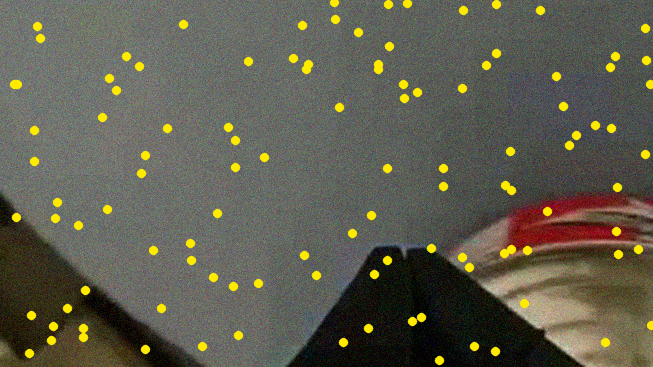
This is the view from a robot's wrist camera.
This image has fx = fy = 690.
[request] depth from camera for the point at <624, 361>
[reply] approximately 0.11 m
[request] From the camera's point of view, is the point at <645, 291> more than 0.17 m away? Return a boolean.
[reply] false
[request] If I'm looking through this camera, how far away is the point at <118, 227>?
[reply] approximately 0.16 m
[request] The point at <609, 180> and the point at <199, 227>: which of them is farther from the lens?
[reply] the point at <199, 227>
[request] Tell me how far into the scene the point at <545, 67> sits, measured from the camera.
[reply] approximately 0.13 m
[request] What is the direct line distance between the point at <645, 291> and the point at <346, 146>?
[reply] approximately 0.06 m
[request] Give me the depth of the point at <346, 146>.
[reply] approximately 0.14 m
